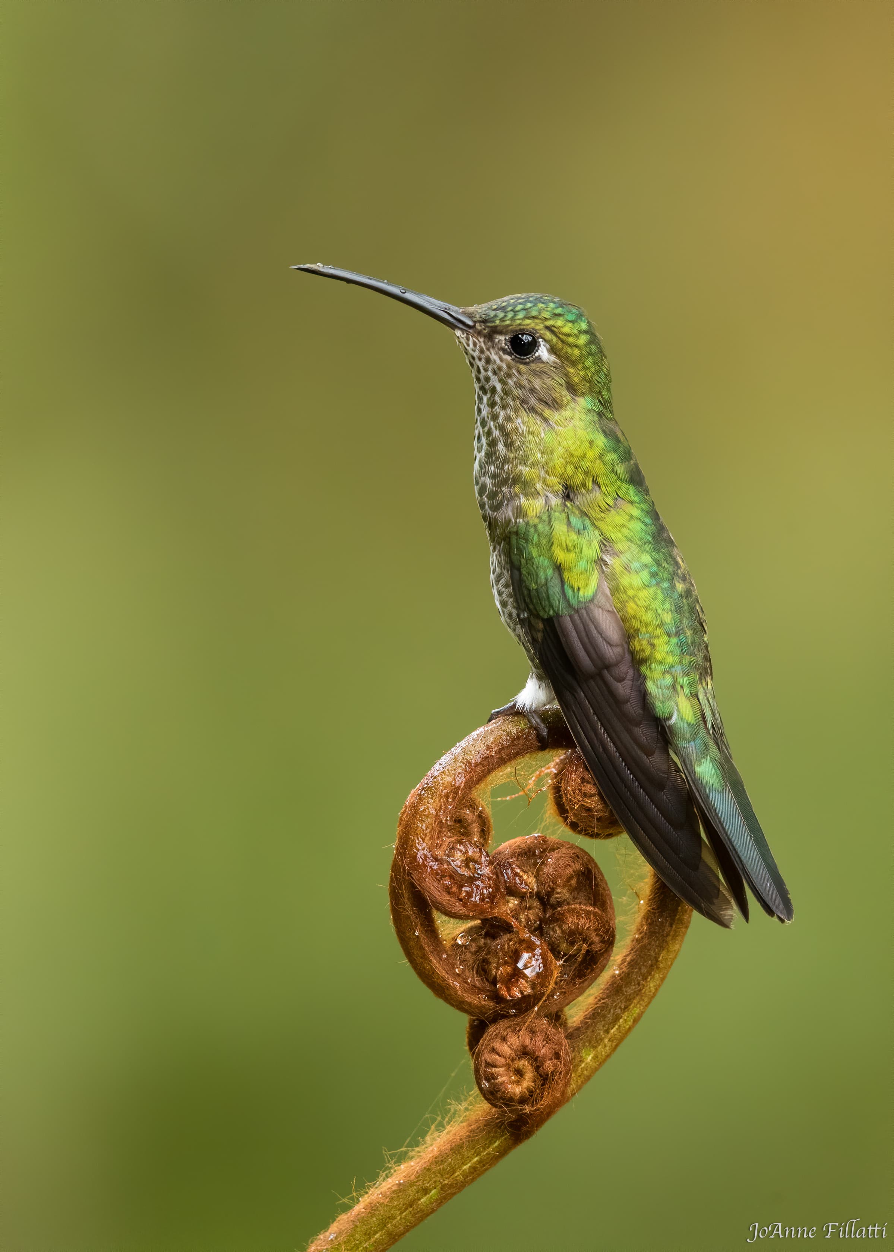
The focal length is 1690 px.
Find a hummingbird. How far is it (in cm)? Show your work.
Pixel: (602, 595)
Endpoints: (482, 304), (727, 925)
Size in pixels = √((727 − 482)² + (925 − 304)²) = 668 px
Real size ≈ 9.2 cm
Distance from the camera = focal length × real size / size in pixels = 1690 × 9.2 / 668 = 23.3 cm
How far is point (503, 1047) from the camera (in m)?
0.20
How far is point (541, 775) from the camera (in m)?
0.23
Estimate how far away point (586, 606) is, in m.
0.23
